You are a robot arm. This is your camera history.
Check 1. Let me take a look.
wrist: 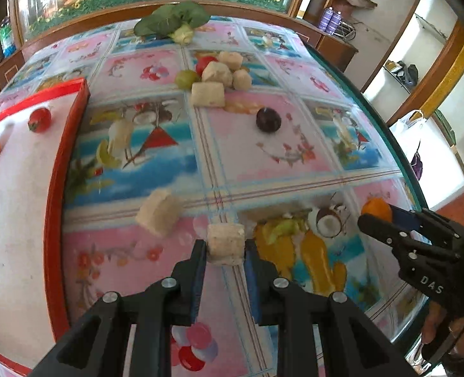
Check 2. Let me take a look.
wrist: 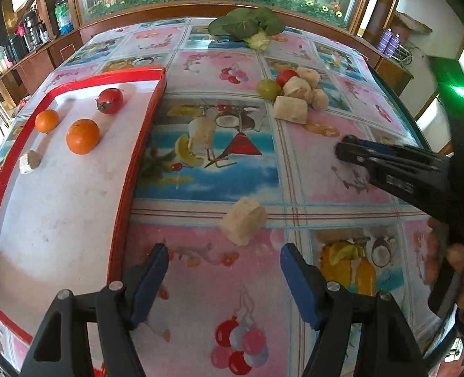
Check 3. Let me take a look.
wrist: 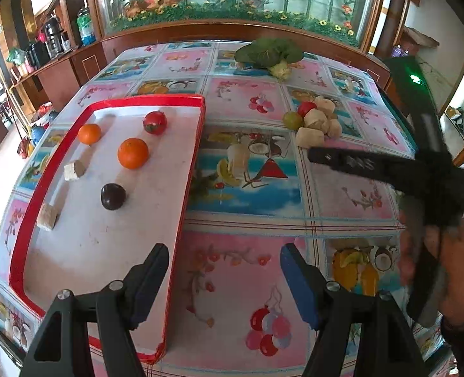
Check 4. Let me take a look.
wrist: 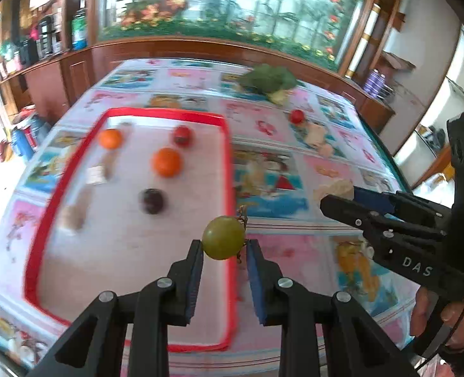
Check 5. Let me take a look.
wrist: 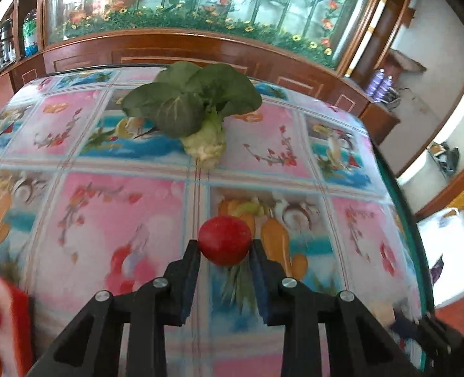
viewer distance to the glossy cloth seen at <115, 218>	13.5 centimeters.
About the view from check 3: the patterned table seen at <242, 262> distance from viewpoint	16.2 centimeters.
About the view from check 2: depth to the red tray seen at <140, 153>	14.1 centimeters.
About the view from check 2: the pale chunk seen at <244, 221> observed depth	12.5 centimeters.
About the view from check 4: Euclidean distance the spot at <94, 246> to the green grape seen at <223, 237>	14.5 centimeters.
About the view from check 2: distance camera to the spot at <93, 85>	18.7 centimeters.
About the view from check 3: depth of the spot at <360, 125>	29.6 centimeters.
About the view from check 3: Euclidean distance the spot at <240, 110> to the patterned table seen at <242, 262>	21.2 centimeters.
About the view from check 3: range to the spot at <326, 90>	35.0 centimeters.
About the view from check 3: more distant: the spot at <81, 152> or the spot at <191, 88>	The spot at <191, 88>.
